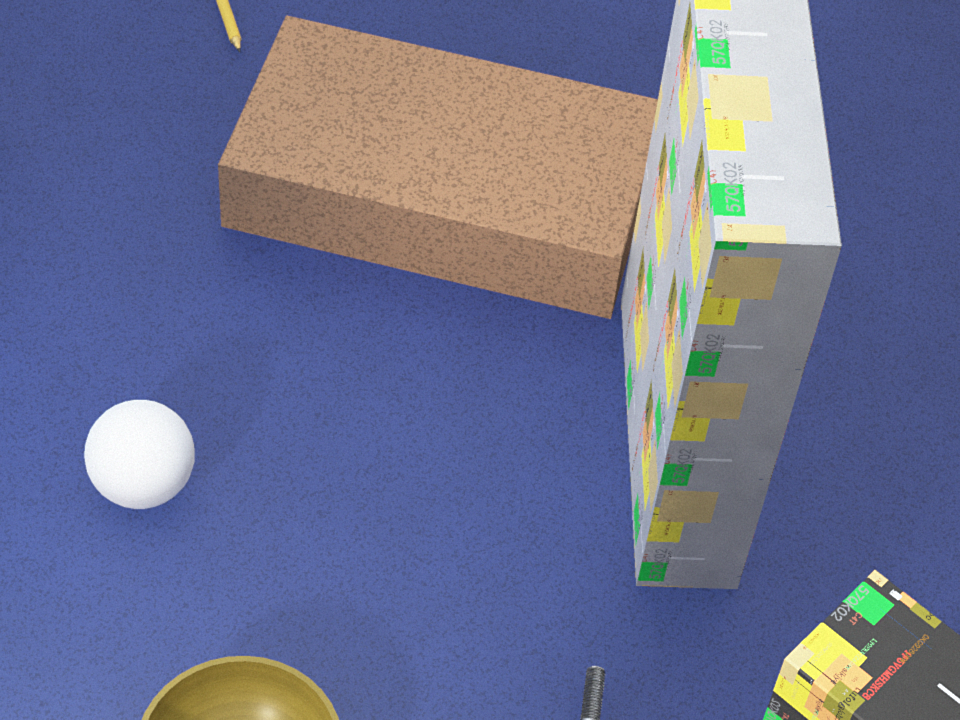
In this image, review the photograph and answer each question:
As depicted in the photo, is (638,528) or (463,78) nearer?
(638,528)

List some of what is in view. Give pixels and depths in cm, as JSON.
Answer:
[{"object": "ball", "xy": [139, 454], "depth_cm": 108.3}, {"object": "bolt", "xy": [593, 693], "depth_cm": 105.6}]

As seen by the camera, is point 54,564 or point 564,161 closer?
point 54,564

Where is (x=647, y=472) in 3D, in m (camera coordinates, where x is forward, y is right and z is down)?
(1.086, 0.085, 0.057)

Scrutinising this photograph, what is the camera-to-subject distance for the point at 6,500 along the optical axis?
3.681ft

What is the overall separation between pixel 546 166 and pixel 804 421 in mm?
206

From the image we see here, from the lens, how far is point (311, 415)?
1168 mm

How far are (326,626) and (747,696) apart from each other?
0.217 m

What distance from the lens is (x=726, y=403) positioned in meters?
0.986

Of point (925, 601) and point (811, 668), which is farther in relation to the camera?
point (925, 601)

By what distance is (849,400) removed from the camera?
119.8cm

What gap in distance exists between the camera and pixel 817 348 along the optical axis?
1219 millimetres

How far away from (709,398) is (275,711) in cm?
26.5

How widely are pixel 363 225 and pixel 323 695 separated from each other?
0.997ft

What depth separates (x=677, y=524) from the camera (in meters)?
1.067

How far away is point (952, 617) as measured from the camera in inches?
43.89

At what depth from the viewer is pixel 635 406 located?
1.145m

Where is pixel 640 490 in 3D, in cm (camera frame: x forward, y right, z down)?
(111.1, 8.4, 6.8)
